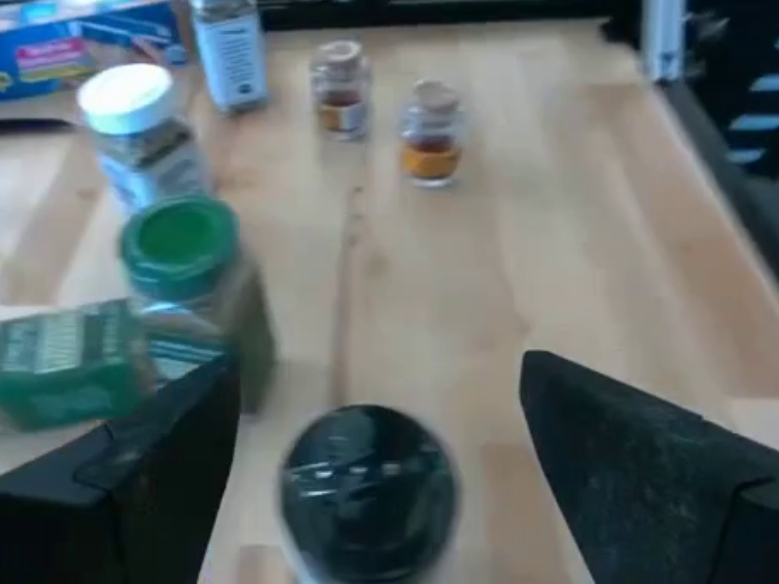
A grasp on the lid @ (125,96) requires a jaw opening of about 1.7 inches.
